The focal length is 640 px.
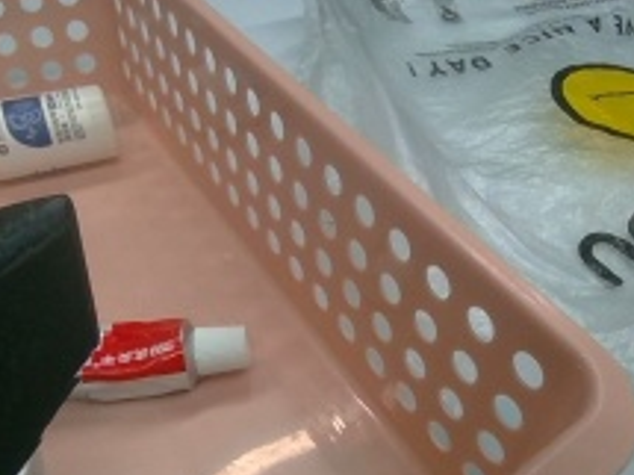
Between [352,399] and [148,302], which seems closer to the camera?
[352,399]

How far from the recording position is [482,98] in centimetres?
33.2

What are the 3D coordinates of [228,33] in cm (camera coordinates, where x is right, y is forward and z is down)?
(-2.7, 20.7, -6.4)

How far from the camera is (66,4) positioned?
0.29 m

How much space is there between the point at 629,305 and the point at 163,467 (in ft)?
0.58

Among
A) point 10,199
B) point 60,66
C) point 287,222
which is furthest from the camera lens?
point 60,66

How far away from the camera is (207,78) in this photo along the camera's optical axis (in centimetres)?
22.9

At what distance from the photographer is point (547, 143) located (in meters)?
0.31

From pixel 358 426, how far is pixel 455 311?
0.07m

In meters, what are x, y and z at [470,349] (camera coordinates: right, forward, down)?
(0.036, 0.148, 0.027)

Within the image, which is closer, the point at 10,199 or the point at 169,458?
the point at 169,458

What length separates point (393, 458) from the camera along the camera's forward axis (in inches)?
7.44

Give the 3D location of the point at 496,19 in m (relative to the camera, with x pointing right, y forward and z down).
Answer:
(0.113, 0.397, -0.137)

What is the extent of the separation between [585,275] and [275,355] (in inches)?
5.01

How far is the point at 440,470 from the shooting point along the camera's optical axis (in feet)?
0.58

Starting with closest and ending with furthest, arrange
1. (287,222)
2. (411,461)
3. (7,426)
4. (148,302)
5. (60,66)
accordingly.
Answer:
1. (7,426)
2. (411,461)
3. (287,222)
4. (148,302)
5. (60,66)

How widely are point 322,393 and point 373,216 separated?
2.73 inches

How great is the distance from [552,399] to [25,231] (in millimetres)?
103

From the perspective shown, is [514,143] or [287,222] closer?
[287,222]

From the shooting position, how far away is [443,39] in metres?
0.37

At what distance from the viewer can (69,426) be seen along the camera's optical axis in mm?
198

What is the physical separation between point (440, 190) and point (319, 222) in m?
0.11

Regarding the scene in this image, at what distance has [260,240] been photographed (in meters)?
0.24
